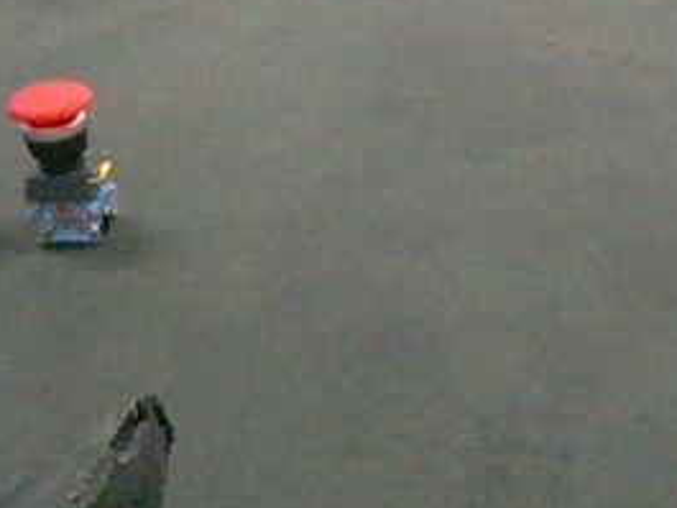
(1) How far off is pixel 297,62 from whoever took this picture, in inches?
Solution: 29.3 in
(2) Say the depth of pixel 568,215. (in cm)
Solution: 54.4 cm
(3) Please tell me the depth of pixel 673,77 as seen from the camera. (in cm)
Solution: 69.7 cm
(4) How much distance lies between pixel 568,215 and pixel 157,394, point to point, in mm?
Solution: 236 mm
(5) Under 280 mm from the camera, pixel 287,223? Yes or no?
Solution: no
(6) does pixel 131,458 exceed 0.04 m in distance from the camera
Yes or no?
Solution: yes
